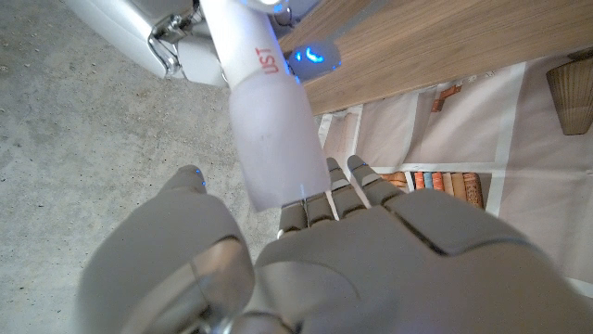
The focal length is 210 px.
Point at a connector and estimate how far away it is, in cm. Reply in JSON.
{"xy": [269, 130], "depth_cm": 7.5}
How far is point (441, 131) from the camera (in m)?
0.47
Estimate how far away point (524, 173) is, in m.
0.35
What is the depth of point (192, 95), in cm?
68.0
